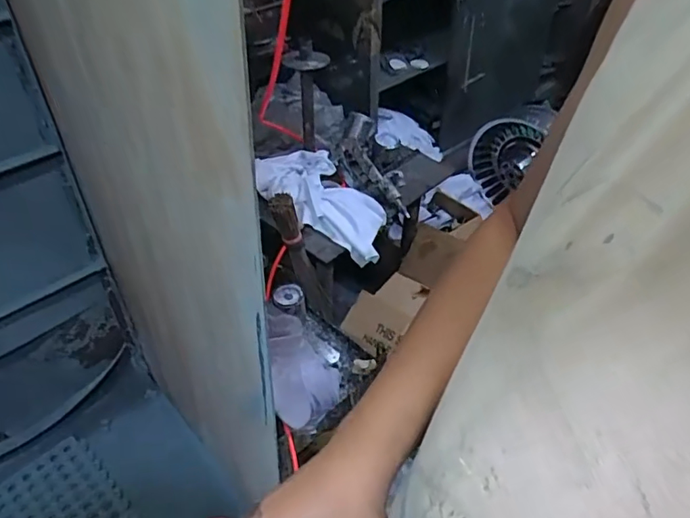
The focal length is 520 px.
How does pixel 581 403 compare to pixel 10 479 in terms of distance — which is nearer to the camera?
pixel 581 403

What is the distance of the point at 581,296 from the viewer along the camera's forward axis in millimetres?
204

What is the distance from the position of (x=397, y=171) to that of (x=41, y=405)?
42.91 inches

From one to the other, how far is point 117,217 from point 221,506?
0.72m

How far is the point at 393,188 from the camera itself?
1.34m

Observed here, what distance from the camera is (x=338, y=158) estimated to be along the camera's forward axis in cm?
138.0

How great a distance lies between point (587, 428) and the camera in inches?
7.57

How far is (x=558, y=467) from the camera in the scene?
0.651 feet

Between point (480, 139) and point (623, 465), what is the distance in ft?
7.16

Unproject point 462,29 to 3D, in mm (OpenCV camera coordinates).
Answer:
(491, -956, 2179)

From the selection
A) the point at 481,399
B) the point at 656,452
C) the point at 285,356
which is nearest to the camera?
the point at 656,452

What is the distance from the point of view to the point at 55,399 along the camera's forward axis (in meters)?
1.34

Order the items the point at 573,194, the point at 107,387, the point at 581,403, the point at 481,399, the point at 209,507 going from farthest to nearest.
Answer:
the point at 107,387 → the point at 209,507 → the point at 481,399 → the point at 573,194 → the point at 581,403

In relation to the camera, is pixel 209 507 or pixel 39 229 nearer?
pixel 39 229

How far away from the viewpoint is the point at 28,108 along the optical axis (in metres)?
0.87

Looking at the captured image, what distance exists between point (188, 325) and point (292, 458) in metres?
0.32

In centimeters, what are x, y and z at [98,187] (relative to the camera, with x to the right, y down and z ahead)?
(-42.9, -12.4, 91.8)

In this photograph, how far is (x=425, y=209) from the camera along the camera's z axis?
1.85m

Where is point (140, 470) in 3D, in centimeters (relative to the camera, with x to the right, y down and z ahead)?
(-52.2, 53.9, 133.8)

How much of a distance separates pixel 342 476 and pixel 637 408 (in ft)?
0.67

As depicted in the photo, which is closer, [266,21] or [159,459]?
[159,459]

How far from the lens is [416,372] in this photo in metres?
0.37

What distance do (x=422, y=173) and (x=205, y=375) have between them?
78.8 centimetres
